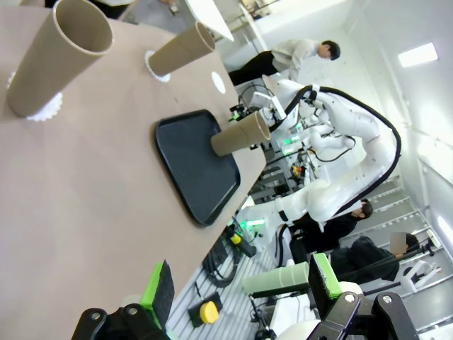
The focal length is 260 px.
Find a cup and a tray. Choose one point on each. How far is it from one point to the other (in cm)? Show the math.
Cup: pixel (250, 131), depth: about 68.5 cm
Tray: pixel (207, 178), depth: about 66.9 cm
Offset in the image plane: about 17.2 cm
Depth offset = 68.5 - 66.9 = 1.6 cm
Straight-line distance = sqrt(offset in the image plane^2 + depth offset^2) = sqrt(17.2^2 + 1.6^2) = 17.3 cm
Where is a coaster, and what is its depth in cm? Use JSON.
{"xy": [164, 78], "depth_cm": 63.9}
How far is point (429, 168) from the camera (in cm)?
319.7
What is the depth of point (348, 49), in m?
4.471
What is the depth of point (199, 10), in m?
1.192
